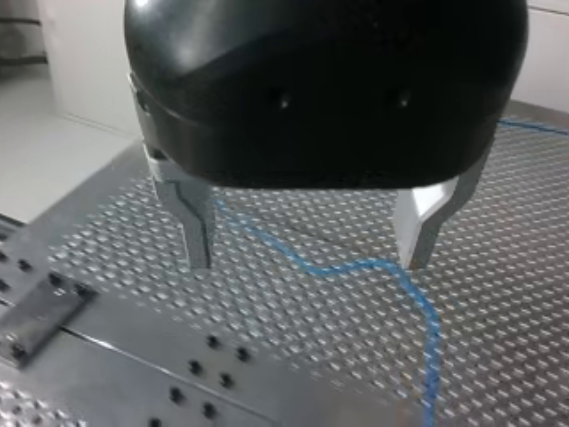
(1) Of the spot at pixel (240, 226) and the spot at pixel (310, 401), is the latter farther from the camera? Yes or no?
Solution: no
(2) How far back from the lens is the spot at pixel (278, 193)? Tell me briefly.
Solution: The spot at pixel (278, 193) sits 66.6 centimetres from the camera.
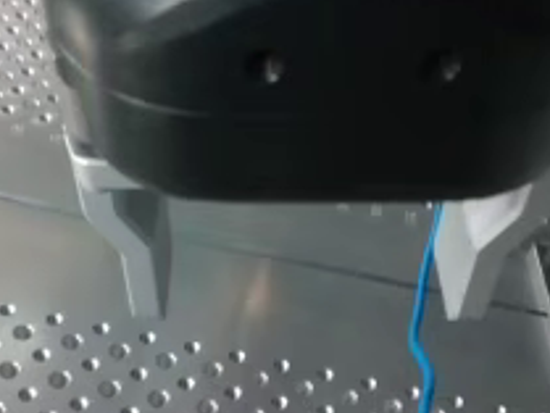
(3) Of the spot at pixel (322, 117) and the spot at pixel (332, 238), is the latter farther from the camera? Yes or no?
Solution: yes
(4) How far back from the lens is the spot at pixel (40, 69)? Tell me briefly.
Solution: The spot at pixel (40, 69) sits 47.4 centimetres from the camera.
